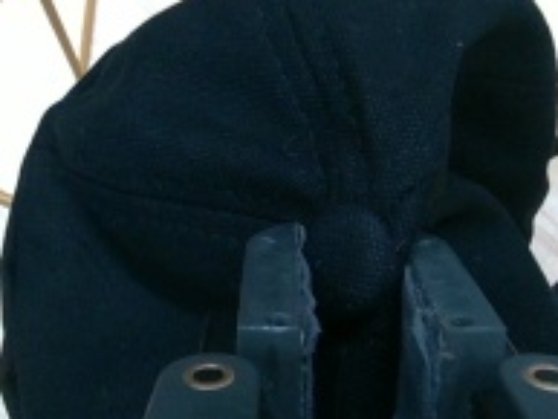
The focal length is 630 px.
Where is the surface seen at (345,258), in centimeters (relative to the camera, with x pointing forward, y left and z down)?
(9.7, -1.0, 0.8)

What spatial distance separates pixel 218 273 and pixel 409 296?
0.04m

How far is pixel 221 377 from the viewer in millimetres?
72

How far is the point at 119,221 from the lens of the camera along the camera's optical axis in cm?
12.8

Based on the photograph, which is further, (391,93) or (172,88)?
(172,88)

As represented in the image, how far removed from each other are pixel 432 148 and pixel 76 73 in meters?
0.27

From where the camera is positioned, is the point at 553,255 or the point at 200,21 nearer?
the point at 200,21

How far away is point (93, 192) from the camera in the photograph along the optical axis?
0.13 m

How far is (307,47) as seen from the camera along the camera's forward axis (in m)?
0.11

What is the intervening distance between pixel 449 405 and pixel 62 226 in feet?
0.32

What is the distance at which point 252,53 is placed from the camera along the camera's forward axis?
0.12m

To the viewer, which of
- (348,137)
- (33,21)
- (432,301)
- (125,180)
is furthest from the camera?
(33,21)

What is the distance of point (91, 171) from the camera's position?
0.14m

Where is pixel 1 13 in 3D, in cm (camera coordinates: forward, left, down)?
(35.4, 15.4, -10.9)

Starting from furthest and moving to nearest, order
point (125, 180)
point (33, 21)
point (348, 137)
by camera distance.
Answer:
1. point (33, 21)
2. point (125, 180)
3. point (348, 137)

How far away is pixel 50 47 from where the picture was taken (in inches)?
13.54

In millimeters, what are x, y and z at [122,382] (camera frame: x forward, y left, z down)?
(120, 30, 34)

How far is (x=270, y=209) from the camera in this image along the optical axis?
0.11 meters

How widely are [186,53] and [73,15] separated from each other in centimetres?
25.4

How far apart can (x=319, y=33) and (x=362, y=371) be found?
59mm

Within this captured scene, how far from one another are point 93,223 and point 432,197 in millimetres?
73

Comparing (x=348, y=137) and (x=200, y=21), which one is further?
(x=200, y=21)

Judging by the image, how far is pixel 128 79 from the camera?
139 mm
